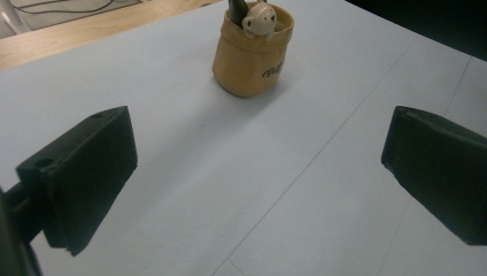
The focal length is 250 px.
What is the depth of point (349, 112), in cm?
30.3
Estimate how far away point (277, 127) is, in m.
0.270
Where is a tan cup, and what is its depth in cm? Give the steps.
Location: (249, 58)
Edge pixels: (219, 42), (284, 57)
Apparent span = sqrt((284 - 219)^2 + (57 - 42)^2) = 67 px
Real span ≈ 7.2 cm
Depth = focal length * real span / apparent span = 250 * 7.2 / 67 = 26.9 cm
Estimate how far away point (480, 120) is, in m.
0.335
